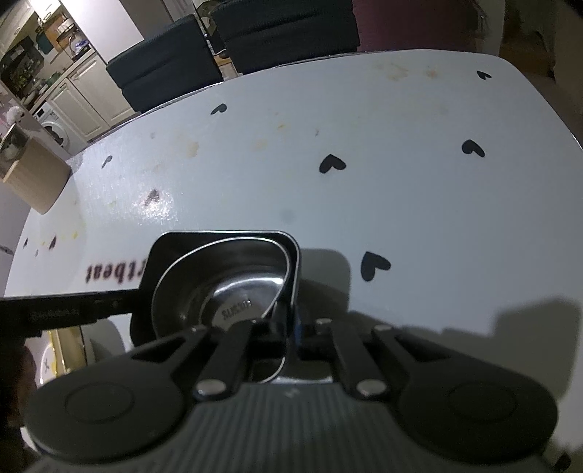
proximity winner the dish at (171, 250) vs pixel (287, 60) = dish at (171, 250)
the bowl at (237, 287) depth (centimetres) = 19.6
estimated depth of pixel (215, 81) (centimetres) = 73.8
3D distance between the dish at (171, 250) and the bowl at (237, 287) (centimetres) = 5.9
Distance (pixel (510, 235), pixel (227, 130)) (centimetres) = 35.7
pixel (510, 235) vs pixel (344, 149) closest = pixel (510, 235)
